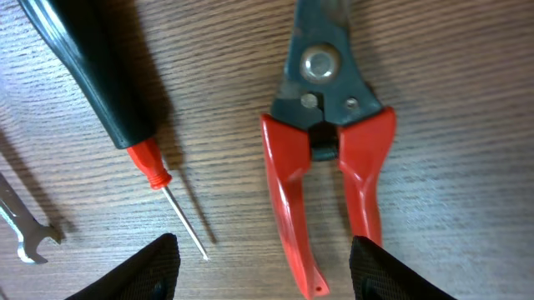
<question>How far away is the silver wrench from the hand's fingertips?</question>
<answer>Approximately 13.6cm.</answer>
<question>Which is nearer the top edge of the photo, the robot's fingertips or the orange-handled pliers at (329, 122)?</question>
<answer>The orange-handled pliers at (329, 122) is nearer the top of the photo than the robot's fingertips.</answer>
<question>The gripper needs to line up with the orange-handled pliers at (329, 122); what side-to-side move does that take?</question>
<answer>I'd say 2.4cm to the right.</answer>
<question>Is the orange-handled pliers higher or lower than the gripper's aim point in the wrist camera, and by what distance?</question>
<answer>A correction of 3.8cm up.</answer>
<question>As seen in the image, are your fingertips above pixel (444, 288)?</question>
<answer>Yes.</answer>
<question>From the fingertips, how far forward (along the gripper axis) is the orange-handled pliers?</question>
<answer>Something like 2.6cm.</answer>
